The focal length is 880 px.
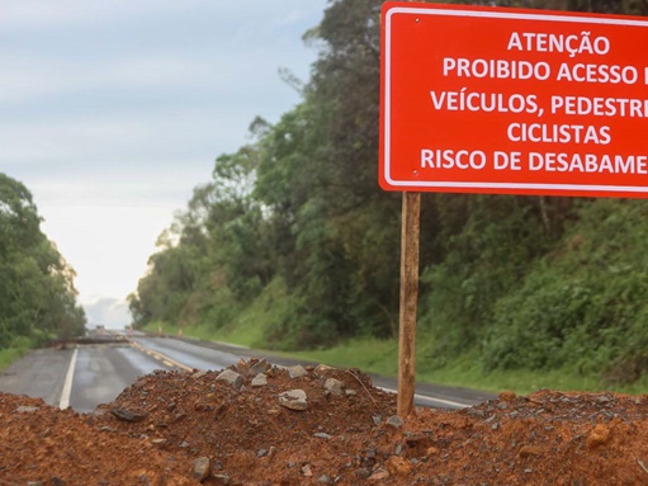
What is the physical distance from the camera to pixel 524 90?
26.4ft

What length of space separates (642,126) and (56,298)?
57.6m

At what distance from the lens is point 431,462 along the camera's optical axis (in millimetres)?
6726

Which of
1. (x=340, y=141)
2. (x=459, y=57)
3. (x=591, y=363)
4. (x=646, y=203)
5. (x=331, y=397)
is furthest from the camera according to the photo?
(x=340, y=141)

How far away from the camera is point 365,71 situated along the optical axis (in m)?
30.6

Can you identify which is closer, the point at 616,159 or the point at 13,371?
the point at 616,159

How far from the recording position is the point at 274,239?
46.1 metres

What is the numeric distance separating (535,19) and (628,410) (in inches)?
142

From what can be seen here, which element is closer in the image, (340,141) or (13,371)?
(13,371)

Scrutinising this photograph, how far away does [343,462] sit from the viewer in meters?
7.17

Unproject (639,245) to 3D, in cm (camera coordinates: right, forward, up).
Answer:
(817, 2273, -7)

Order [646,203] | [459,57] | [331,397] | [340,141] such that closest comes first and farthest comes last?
[459,57] → [331,397] → [646,203] → [340,141]

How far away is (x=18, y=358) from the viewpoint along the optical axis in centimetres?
3282

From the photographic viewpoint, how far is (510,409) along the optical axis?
8276 millimetres

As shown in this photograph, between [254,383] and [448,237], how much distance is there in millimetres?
23787

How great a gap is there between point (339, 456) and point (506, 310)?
789 inches

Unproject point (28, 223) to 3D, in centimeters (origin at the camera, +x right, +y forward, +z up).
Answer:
(-1433, 4251, 92)

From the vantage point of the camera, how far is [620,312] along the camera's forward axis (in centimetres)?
2135

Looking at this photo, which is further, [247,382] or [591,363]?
[591,363]

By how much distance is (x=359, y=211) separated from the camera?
3345 centimetres

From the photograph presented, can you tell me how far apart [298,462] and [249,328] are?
55.7 metres

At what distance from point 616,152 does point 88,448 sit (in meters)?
5.33

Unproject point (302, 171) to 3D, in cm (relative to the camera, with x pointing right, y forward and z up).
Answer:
(-91, 3685, 298)
